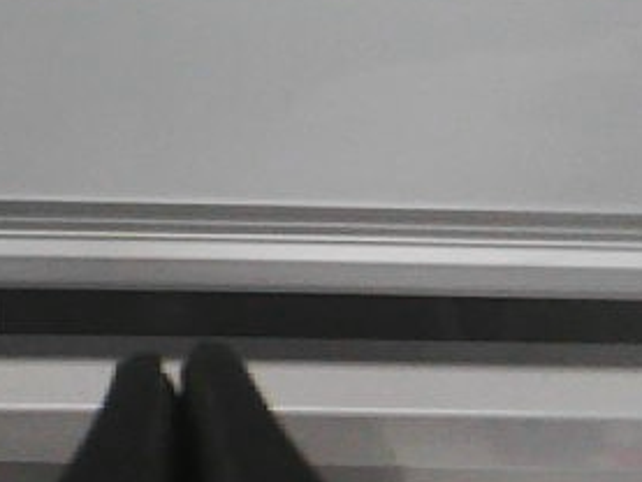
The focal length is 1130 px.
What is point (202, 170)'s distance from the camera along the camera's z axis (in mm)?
221

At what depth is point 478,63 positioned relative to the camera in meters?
0.213

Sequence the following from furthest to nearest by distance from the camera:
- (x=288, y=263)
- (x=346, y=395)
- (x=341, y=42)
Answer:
(x=346, y=395) > (x=288, y=263) > (x=341, y=42)

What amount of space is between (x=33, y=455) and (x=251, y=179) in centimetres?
9.3

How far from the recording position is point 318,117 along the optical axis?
0.216 metres

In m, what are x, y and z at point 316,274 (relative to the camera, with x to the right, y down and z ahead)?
(-0.001, 0.007, 0.238)

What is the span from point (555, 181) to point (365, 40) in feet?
0.182

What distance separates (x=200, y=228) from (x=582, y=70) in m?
0.079

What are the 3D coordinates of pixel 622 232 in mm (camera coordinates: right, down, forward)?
(63, -2, 251)

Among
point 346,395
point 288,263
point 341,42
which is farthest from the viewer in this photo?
point 346,395

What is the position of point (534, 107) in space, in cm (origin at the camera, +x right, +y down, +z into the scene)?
(4.1, -2.6, 22.3)

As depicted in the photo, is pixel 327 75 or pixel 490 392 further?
pixel 490 392

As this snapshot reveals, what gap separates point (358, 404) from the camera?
0.908 feet

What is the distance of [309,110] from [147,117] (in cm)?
3.1

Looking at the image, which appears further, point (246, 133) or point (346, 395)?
point (346, 395)

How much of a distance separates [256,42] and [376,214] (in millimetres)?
49

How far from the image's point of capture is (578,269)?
0.250m

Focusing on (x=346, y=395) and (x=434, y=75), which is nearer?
(x=434, y=75)

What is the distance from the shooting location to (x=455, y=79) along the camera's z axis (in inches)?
8.44

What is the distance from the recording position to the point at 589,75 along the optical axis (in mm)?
219

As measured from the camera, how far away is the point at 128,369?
0.353ft

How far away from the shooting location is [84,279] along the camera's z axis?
23.3cm

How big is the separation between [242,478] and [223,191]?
138 millimetres
